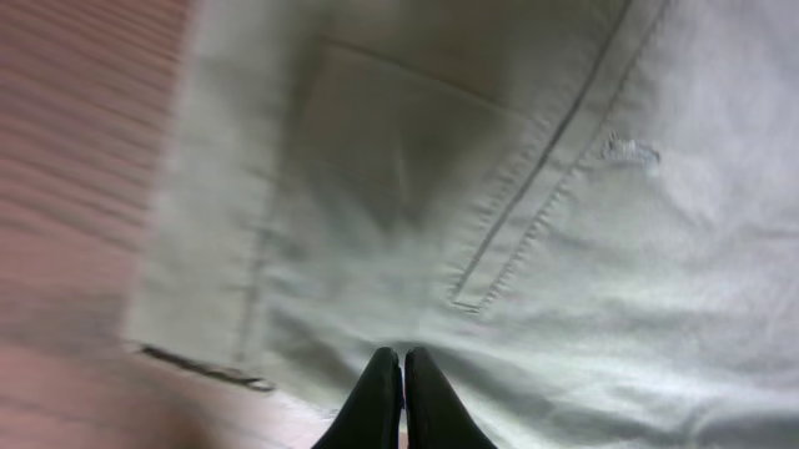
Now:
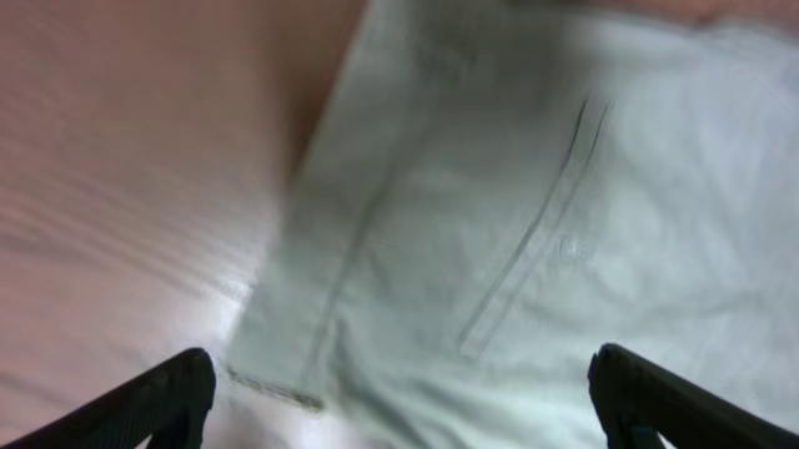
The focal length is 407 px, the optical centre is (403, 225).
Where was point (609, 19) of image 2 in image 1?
out of view
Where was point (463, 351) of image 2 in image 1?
[461, 300]
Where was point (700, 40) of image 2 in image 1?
out of view
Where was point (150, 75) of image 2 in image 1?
out of view
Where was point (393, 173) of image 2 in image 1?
[331, 38]
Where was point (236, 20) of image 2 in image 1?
out of view
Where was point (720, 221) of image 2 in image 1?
out of view
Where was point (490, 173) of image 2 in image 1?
[494, 28]
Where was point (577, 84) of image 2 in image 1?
out of view
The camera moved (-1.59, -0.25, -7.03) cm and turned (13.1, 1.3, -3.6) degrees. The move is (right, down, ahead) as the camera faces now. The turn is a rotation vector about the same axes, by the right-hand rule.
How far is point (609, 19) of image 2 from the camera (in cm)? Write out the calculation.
In image 1: out of view, so can't triangulate
Depth ≈ 19.5 cm
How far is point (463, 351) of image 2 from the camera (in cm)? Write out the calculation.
In image 1: (461, 300)
Lens distortion: small
With the camera's turn undone = (461, 300) rotated by (-13.1, -1.3, 3.6) degrees = (447, 405)
Shift in y = 405 - 351 = 54 px
Pixels from centre = 405 - 225 = 180 px
Depth = (focal length × move down - pixels from centre × move ahead) / shift = (407 × (-0.25) - 180 × (-7.03)) / 54 = (-101.75 - (-1265.4)) / 54 = 1163.65 / 54 = 21.5 cm
